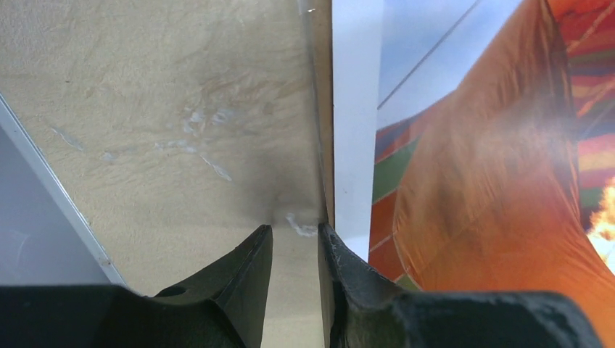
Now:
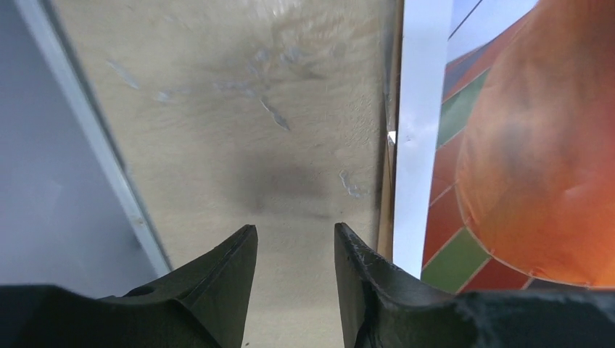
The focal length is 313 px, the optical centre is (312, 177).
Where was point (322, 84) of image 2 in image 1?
[256, 139]
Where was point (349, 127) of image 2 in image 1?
[289, 175]
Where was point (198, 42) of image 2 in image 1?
[135, 108]
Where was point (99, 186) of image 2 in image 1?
[64, 233]
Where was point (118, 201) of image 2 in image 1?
[85, 245]
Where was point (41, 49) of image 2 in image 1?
out of view
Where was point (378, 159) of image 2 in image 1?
[321, 202]
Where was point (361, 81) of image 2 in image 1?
[293, 135]
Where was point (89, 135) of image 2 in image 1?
[49, 188]
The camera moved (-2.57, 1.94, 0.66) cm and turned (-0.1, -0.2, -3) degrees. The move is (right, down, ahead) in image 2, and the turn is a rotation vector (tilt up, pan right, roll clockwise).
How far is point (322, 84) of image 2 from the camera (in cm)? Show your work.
Match in image 1: (256, 139)
Lens distortion: small
Without the rotation = (256, 139) rotated by (0.1, 0.2, 3) degrees = (259, 136)
Shift in x = 259 − 322 = -63 px
Pixels from centre = 259 − 312 = -53 px
Depth = (focal length × move right − pixels from centre × move ahead) ÷ shift = (313 × (-2.57) − (-53) × 0.66) ÷ (-63) = (-804.41 − (-34.98)) ÷ (-63) = -769.43 ÷ (-63) = 12.2 cm
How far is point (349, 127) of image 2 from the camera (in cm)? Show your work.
Match in image 1: (289, 175)
Lens distortion: small
Without the rotation = (289, 175) rotated by (0.1, 0.2, 3) degrees = (290, 173)
Shift in x = 290 − 349 = -59 px
Pixels from centre = 290 − 312 = -22 px
Depth = (focal length × move right − pixels from centre × move ahead) ÷ shift = (313 × (-2.57) − (-22) × 0.66) ÷ (-59) = (-804.41 − (-14.52)) ÷ (-59) = -789.89 ÷ (-59) = 13.4 cm
